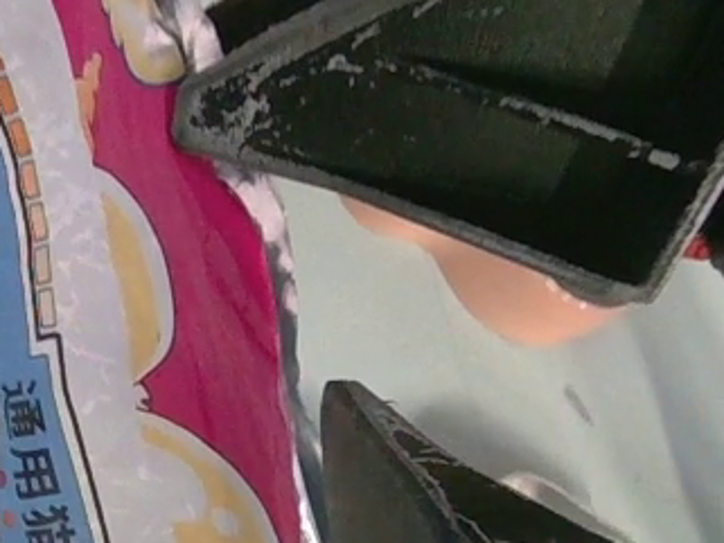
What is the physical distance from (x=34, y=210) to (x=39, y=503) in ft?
0.185

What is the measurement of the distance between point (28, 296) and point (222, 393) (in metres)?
0.045

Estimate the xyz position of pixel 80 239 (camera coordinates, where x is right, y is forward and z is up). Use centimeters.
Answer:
(-5.2, 17.1, 0.6)

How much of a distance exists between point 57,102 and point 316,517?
0.087 meters

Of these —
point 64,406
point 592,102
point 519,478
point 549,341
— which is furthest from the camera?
point 549,341

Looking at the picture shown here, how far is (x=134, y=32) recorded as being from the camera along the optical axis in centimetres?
16.3

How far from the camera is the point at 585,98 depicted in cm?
15.1

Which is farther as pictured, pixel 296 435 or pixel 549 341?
pixel 549 341

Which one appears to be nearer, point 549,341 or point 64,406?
point 64,406

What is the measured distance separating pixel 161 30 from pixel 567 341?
512 millimetres

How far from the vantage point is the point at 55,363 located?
174 mm

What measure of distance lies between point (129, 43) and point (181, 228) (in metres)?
0.034

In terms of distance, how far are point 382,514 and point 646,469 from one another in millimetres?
591

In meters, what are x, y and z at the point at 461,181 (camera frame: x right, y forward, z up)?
(0.014, 0.158, 0.014)

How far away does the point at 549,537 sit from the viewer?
0.090m

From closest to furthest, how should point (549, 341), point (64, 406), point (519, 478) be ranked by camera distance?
1. point (64, 406)
2. point (519, 478)
3. point (549, 341)

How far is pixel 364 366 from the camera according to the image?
545mm

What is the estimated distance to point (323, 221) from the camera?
54.3 cm

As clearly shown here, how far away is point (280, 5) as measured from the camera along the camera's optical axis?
0.566 ft

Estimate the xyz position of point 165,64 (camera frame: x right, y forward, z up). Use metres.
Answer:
(-0.034, 0.161, 0.035)

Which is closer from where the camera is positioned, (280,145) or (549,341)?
(280,145)

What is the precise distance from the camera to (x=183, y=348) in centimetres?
16.4

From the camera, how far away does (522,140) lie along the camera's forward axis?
0.154m
